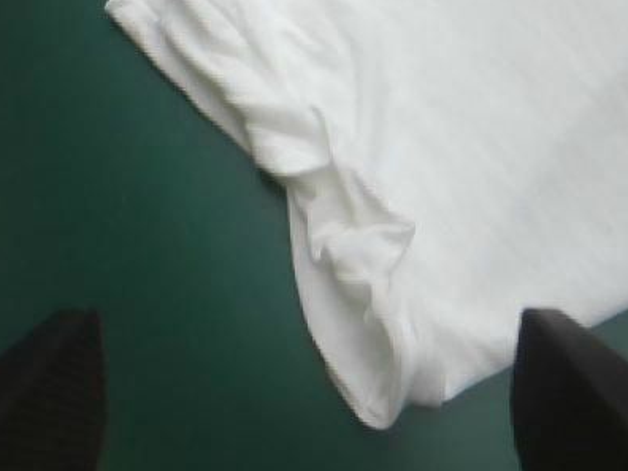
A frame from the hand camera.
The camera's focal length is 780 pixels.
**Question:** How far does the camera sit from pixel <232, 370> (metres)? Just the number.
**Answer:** 0.376

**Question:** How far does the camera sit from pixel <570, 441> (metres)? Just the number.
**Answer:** 0.101

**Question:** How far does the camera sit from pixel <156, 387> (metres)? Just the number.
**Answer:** 0.375

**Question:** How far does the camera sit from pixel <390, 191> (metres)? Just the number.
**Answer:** 0.386

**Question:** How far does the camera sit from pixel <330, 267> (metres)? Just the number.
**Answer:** 0.371

